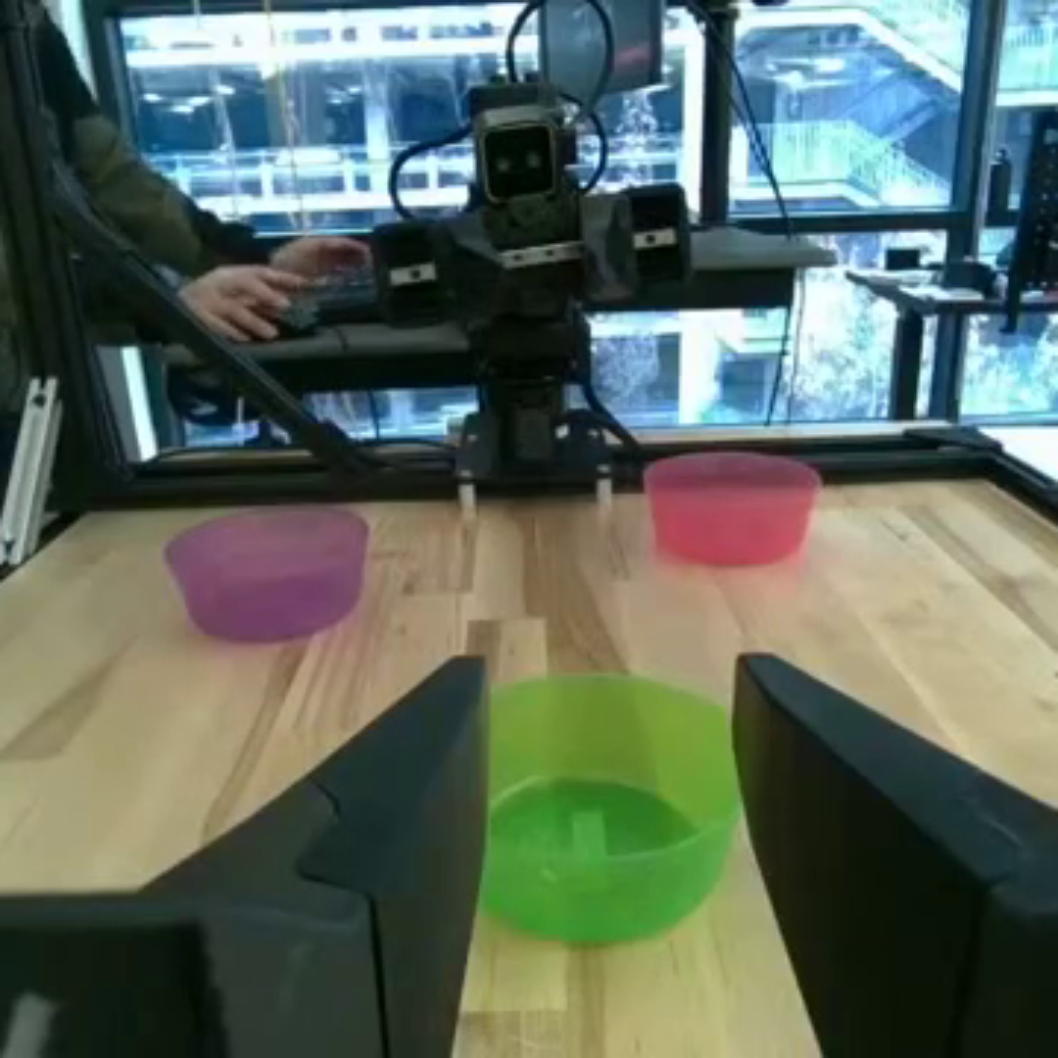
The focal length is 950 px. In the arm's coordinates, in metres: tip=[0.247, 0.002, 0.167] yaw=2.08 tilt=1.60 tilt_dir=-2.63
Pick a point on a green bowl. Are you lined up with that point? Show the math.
Green bowl: at (615, 806)
Spot straight below the gripper: below the picture
Error right in the picture ~ 0.020 m
Error up in the picture ~ 0.231 m
Picture right, in the arm's axes = (cos(yaw), sin(yaw)) = (cos(2.08), sin(2.08)) = (-0.487, 0.873)
Picture up, in the arm's axes = (-sin(yaw), cos(yaw)) = (-0.873, -0.487)
Move = error right * picture right + error up * picture up = 0.020 * (-0.487, 0.873) + 0.231 * (-0.873, -0.487) = (-0.211, -0.095) m
New position = tip + move = (0.247, 0.002) + (-0.211, -0.095) = (0.036, -0.093) m
Distance to move = sqrt((-0.211)**2 + (-0.095)**2) = 0.231 m
Lined up (within 0.02 m)? 0.231 >= 0.02, so no
